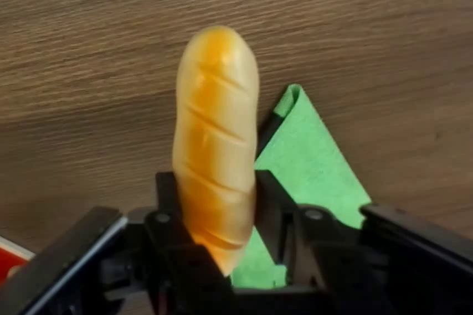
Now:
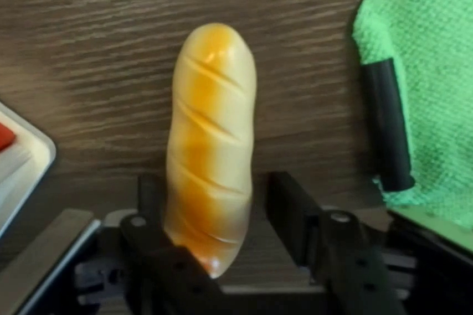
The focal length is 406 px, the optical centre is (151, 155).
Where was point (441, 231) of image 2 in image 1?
moved
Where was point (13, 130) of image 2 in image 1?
hidden
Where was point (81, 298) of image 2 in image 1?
on the gripper
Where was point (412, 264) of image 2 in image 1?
on the gripper
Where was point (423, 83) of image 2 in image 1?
hidden
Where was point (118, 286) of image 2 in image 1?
on the gripper
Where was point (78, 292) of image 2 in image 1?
on the gripper
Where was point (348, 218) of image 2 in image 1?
on the gripper
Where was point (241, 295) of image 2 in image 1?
on the gripper
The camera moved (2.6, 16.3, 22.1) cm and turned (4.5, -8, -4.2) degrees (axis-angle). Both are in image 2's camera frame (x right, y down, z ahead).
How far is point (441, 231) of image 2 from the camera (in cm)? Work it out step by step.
Match in image 1: it moved, so can't triangulate
Estimated depth ≈ 11.9 cm
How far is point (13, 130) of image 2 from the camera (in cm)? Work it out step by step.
Match in image 1: hidden, so can't triangulate
Estimated depth ≈ 17.1 cm
